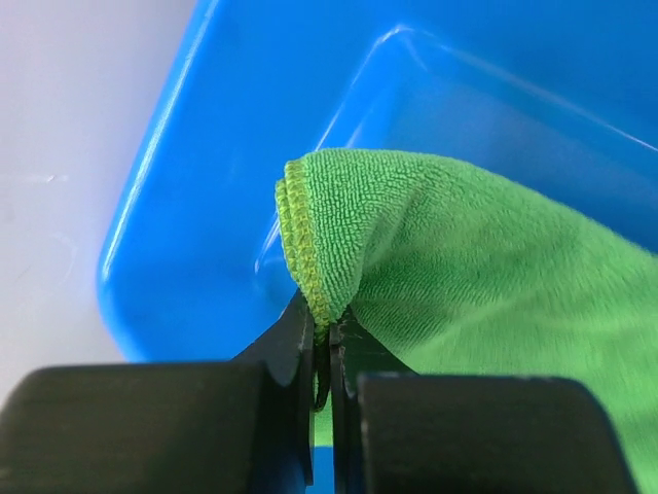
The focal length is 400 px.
In this photo, of pixel x=475, y=201 and pixel x=16, y=336, the more distant one is pixel x=16, y=336.
In this image, the depth of pixel x=410, y=328 is roughly 6.2 inches.
How much farther pixel x=58, y=121 is than pixel x=490, y=225 from the camera: 3.9 inches.
Relative to the camera, pixel x=253, y=210 is deeper than pixel x=168, y=115 by 3.3 inches.
The segment joining pixel x=490, y=225 and pixel x=253, y=210 has a length of 8.4 inches.
